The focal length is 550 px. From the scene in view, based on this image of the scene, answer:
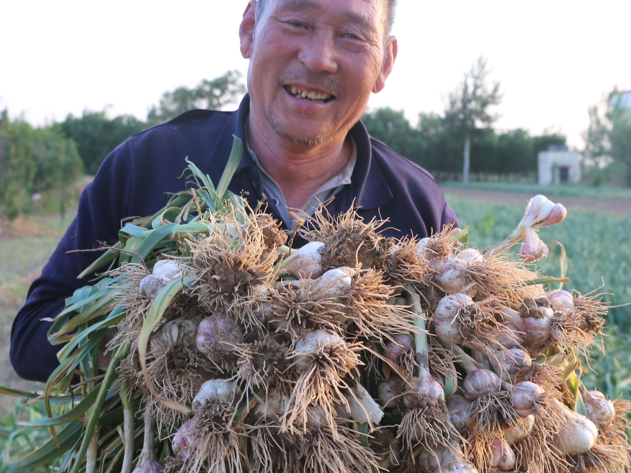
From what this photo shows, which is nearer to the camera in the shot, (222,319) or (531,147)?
(222,319)

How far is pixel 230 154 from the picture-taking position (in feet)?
5.62

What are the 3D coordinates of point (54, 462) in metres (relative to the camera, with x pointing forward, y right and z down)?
(1.52, -0.70, 0.60)

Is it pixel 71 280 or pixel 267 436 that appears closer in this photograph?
pixel 267 436

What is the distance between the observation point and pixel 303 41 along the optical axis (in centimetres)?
159

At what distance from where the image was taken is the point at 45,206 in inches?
761

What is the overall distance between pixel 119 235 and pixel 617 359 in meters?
4.35

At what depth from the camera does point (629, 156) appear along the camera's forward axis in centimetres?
4761

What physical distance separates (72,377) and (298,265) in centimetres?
67

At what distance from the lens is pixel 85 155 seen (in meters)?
37.9

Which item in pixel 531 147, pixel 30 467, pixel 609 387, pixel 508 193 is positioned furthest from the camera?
pixel 531 147

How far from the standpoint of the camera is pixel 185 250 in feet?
3.64

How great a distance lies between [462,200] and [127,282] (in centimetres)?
2417

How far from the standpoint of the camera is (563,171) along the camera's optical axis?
190ft

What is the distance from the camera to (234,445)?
2.82 feet

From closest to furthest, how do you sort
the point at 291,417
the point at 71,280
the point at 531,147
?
the point at 291,417
the point at 71,280
the point at 531,147

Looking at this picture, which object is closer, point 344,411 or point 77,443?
point 344,411

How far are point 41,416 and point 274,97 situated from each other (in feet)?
8.48

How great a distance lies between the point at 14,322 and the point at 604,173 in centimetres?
5482

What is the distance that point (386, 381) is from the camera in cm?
102

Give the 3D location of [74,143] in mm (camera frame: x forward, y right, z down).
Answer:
(20744, -9208, -3581)

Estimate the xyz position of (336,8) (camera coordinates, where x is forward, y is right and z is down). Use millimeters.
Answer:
(1561, 61, -666)

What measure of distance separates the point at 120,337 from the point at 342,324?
0.42 metres
